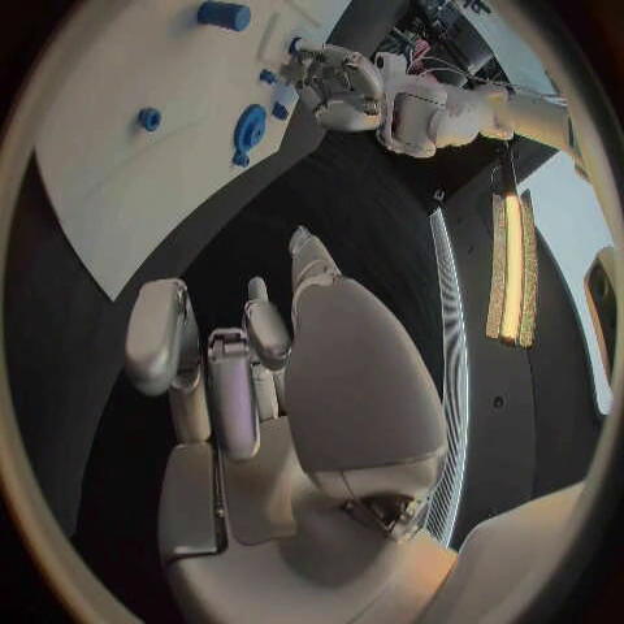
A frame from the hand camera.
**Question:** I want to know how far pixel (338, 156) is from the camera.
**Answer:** Maybe 53.7 in.

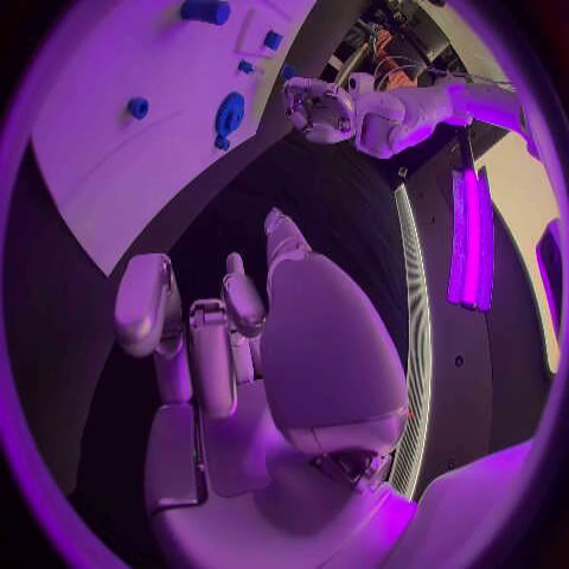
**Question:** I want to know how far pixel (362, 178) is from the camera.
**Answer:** Maybe 63.4 in.

